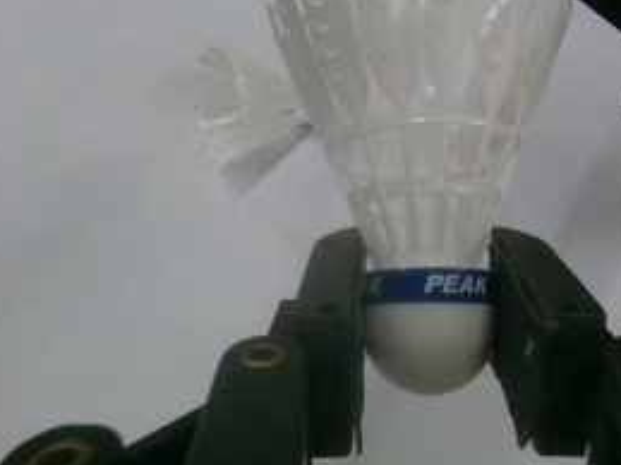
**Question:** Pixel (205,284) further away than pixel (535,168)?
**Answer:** Nope.

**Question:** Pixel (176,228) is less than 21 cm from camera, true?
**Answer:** Nope.

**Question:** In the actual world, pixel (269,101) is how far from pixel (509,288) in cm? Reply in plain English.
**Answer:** From pixel (269,101) to pixel (509,288) it is 22.0 cm.

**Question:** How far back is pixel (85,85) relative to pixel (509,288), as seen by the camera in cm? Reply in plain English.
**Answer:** Subtracting the depth of pixel (509,288) from that of pixel (85,85) gives 22.7 cm.

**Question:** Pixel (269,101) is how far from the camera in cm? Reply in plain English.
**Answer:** The camera is separated from pixel (269,101) by 28.0 cm.

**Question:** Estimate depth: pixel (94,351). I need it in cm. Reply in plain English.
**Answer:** From where the picture was taken, pixel (94,351) is about 25.6 cm away.

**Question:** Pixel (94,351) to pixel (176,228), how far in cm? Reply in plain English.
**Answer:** The vector from pixel (94,351) to pixel (176,228) has a length of 7.1 cm.

